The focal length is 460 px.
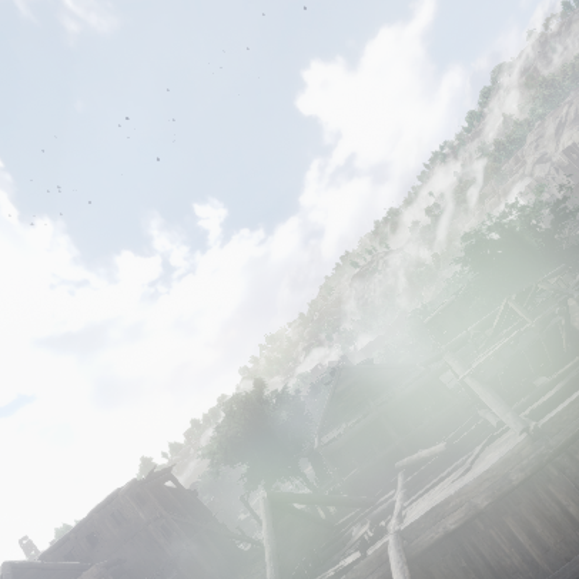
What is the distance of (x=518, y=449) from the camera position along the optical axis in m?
11.2

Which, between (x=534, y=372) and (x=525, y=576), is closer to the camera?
(x=525, y=576)

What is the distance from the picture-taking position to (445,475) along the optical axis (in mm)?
13824

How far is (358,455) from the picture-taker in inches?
1178

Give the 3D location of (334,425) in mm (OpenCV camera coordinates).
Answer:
(3184, 9709, 30855)

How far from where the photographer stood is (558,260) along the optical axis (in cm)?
3208

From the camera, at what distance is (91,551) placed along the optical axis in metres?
29.3

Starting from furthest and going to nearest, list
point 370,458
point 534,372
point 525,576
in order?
point 370,458, point 534,372, point 525,576

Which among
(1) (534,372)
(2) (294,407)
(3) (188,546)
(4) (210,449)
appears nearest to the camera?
(1) (534,372)

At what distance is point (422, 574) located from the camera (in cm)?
1107

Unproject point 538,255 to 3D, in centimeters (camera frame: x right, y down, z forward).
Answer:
(1683, -206, 3031)

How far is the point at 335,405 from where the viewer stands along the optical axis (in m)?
31.5

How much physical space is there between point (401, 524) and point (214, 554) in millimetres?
25489

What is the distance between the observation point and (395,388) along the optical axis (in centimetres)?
2880

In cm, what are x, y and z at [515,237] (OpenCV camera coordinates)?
(1588, -342, 3173)

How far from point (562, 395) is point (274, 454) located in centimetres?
3182

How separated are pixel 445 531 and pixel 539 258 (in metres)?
24.7

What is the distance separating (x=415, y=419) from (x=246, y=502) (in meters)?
18.1

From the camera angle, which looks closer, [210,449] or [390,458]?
[390,458]

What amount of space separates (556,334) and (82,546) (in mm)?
31593

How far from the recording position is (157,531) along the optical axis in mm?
29360

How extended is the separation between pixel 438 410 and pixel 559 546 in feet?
60.9

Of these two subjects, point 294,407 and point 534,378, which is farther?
point 294,407
